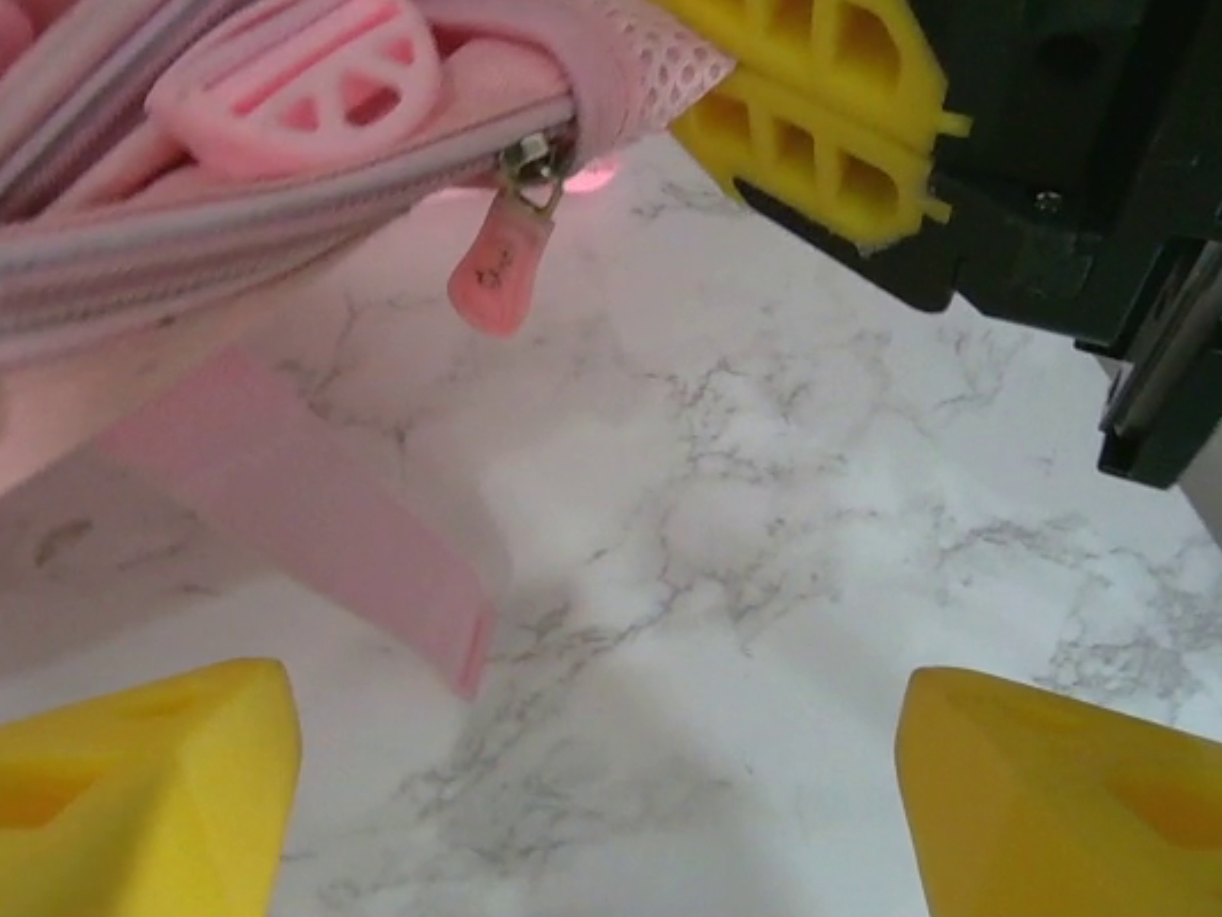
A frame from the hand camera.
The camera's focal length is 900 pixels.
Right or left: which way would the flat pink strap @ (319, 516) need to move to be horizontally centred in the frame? Right
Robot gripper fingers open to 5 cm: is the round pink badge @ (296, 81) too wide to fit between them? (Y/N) N
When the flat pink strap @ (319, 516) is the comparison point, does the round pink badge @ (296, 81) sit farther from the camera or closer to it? Closer
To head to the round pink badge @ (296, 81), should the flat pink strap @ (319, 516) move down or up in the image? Up
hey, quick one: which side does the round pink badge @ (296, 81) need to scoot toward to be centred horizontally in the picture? Right
